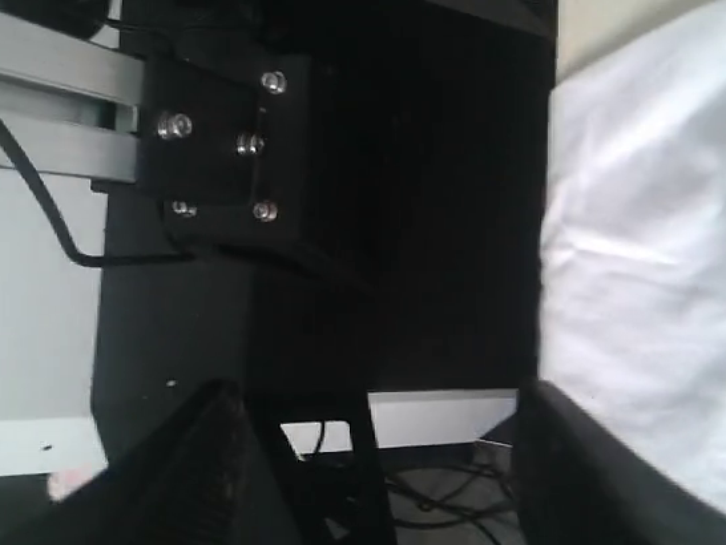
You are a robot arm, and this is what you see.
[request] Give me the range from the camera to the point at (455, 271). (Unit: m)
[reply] 0.424
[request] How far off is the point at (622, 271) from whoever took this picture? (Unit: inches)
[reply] 9.1
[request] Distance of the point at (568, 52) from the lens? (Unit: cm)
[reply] 24.0
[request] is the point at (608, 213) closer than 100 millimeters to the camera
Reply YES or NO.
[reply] NO
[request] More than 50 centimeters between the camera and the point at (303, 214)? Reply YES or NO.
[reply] NO
